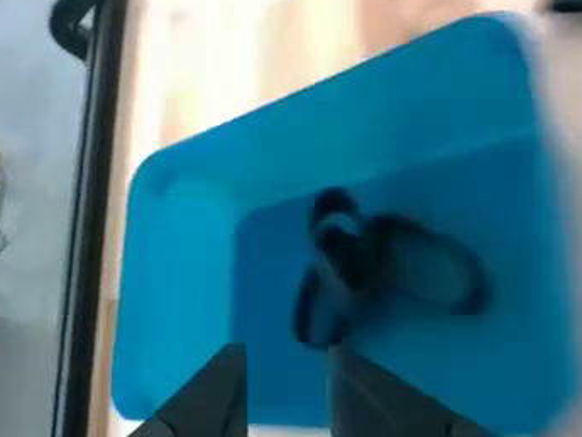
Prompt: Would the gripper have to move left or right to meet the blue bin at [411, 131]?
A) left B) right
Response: B)

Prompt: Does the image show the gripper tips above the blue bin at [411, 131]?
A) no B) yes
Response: A)

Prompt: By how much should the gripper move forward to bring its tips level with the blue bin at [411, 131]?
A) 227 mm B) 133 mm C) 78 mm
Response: B)

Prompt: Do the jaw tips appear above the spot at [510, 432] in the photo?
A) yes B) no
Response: A)

